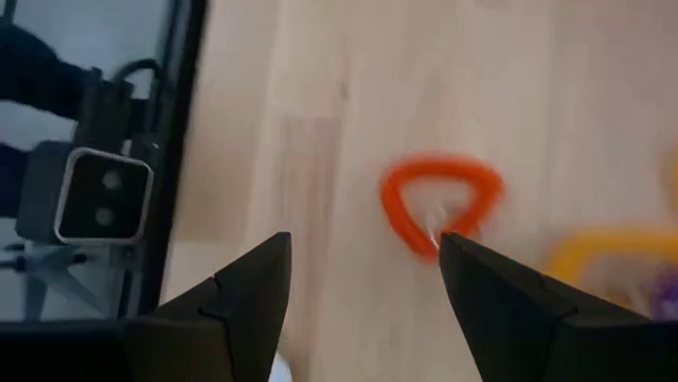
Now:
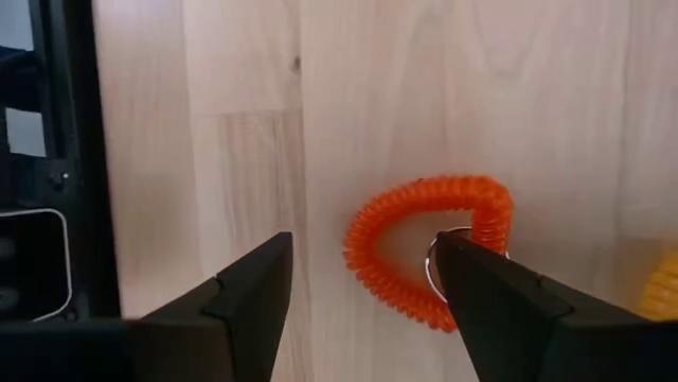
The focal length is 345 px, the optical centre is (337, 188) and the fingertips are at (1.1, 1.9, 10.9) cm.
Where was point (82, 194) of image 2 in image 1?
[162, 163]
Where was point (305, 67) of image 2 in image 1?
[350, 93]
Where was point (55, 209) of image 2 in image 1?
[148, 165]
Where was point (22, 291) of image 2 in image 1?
[116, 214]
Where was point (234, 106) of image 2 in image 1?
[295, 111]
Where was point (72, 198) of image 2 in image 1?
[155, 164]
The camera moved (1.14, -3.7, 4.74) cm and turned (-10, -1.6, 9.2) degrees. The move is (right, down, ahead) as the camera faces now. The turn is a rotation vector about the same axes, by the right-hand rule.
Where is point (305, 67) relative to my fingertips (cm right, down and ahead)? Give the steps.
In image 1: (350, 93)
Lens distortion: small
With the camera's turn undone = (350, 93) rotated by (10, 1.6, -9.2) degrees = (339, 23)
Disparity in y = 23 - 67 = -44 px
Pixels from centre = 23 - 188 = -165 px
Depth = (focal length * move down - pixels from centre * move ahead) / disparity = (345 * (-3.7) - (-165) * 4.74) / (-44) = (-1276.5 - (-782.1)) / (-44) = -494.4 / (-44) = 11.2 cm
Right of the camera = (x - centre x) * depth / focal length = (305 - 337) * 11.2 / 345 = -1.0 cm
Down from the camera = (y - centre y) * depth / focal length = (67 - 188) * 11.2 / 345 = -3.9 cm
From the fingertips = (right, down, depth) - fingertips = (-1.0, -3.9, 11.2) - (1.1, 1.9, 10.9) = (-2.1, -5.8, 0.3) cm
If I closed now, would that point be between the fingertips? no
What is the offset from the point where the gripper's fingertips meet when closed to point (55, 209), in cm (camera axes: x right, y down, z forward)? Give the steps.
In image 1: (148, 165)
Lens distortion: small
With the camera's turn undone = (148, 165) rotated by (10, 1.6, -9.2) degrees = (151, 135)
Disparity in x = 151 - 55 = 96 px
Pixels from centre = 151 - 337 = -186 px
Depth = (focal length * move right - pixels from centre * move ahead) / disparity = (345 * 1.14 - (-186) * 4.74) / 96 = (393.3 - (-881.64)) / 96 = 1274.94 / 96 = 13.3 cm
Right of the camera = (x - centre x) * depth / focal length = (55 - 337) * 13.3 / 345 = -10.9 cm
Down from the camera = (y - centre y) * depth / focal length = (209 - 188) * 13.3 / 345 = 0.8 cm
From the fingertips = (right, down, depth) - fingertips = (-10.9, 0.8, 13.3) - (1.1, 1.9, 10.9) = (-12.0, -1.1, 2.4) cm
If I closed now, would that point be between the fingertips? no
